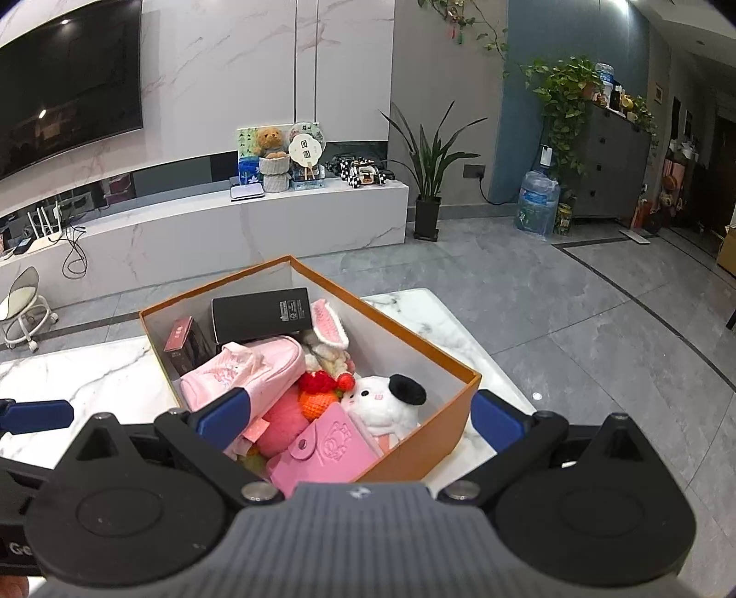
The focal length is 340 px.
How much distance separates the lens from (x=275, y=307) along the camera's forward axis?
340mm

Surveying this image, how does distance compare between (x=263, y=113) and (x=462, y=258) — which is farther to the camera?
(x=462, y=258)

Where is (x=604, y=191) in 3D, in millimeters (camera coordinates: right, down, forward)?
(1864, -917, 2064)

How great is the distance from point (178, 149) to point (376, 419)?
1593 millimetres

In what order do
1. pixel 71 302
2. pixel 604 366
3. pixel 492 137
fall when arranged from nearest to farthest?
pixel 604 366 < pixel 71 302 < pixel 492 137

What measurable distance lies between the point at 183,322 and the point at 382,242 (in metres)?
1.432

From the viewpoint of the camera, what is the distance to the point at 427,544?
44mm

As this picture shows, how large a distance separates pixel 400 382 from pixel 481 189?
2.123 m

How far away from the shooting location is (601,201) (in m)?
2.107

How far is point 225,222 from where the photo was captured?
54.06 inches

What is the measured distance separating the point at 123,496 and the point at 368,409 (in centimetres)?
26.8

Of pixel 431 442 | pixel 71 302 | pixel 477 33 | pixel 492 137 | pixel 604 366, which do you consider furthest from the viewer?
pixel 492 137

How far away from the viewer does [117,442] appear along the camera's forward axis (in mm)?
63

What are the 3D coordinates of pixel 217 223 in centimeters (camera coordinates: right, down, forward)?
(-62.1, -37.4, 136.0)

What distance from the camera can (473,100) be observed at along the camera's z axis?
5.606 feet

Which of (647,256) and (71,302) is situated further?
(647,256)

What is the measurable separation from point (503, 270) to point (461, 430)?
1.427 metres

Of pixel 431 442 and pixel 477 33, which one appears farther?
pixel 477 33

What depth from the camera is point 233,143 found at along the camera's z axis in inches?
55.89

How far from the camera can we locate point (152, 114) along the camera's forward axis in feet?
3.851

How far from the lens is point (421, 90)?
5.210ft

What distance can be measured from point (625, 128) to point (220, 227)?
9.494 feet

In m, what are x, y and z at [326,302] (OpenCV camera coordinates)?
(-0.041, -0.009, 0.397)
